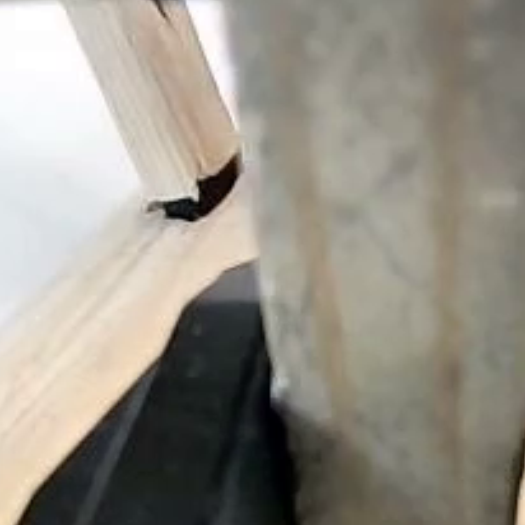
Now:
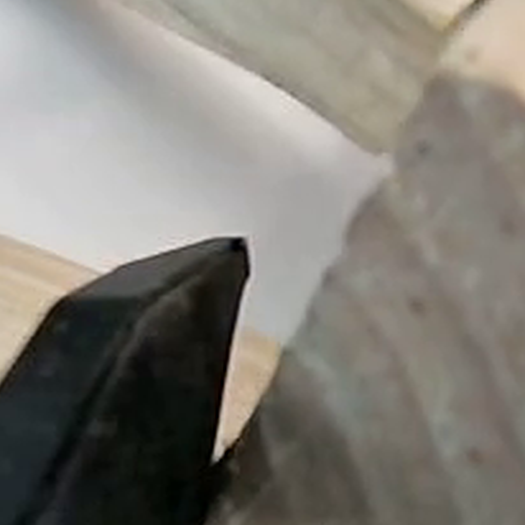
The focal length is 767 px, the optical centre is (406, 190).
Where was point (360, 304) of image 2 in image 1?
moved
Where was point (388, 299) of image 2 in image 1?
moved
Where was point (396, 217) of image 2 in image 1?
moved
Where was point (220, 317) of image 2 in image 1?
on the gripper
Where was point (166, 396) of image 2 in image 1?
on the gripper
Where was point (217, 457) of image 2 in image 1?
on the gripper
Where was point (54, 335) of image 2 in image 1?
on the gripper
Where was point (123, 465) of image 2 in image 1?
on the gripper
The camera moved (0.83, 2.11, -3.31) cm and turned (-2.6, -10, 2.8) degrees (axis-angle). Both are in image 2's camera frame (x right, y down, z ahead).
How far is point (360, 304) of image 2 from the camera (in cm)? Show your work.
Match in image 1: it moved, so can't triangulate
Estimated depth ≈ 6.3 cm
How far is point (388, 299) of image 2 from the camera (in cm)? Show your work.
Match in image 1: it moved, so can't triangulate
Estimated depth ≈ 6.2 cm
